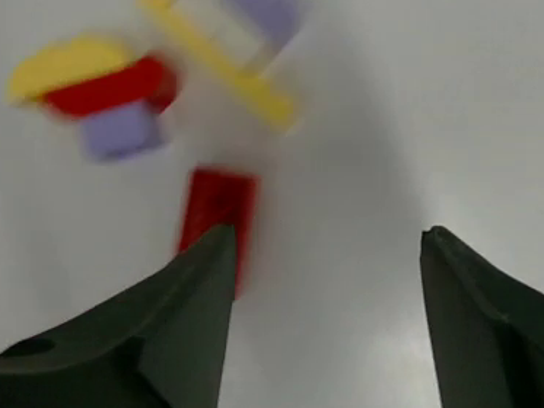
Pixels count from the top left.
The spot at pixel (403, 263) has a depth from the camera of 289mm.
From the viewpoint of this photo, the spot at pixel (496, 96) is 282mm away.
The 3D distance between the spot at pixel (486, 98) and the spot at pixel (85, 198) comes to 217mm.
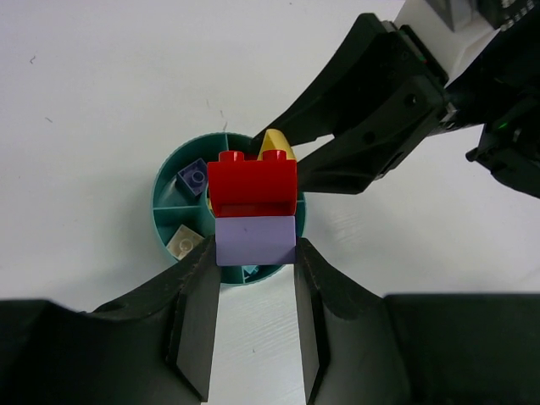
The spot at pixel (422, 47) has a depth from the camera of 195mm.
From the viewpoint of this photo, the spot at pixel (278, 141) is 236mm away.
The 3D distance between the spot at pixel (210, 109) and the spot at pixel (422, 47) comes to 295mm.
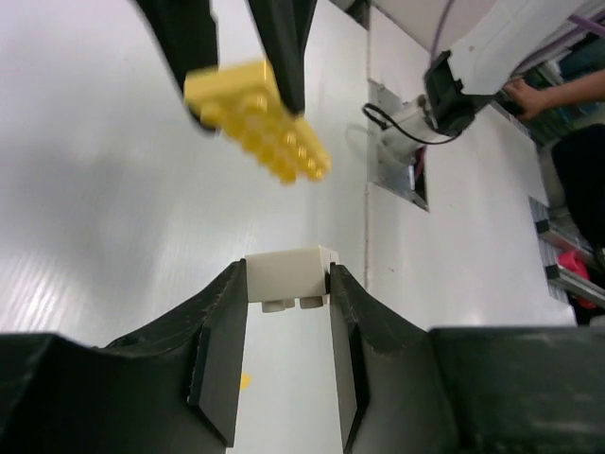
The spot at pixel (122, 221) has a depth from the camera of 313mm.
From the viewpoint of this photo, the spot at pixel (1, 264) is 256mm away.
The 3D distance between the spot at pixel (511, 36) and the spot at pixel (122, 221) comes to 413mm.
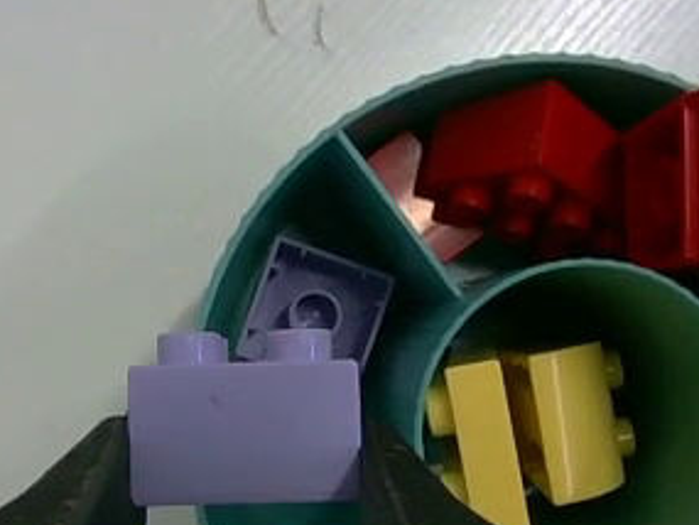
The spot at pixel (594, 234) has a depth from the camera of 215mm.
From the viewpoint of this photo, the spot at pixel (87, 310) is 281mm away.
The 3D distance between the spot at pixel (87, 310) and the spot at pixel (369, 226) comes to 103mm.
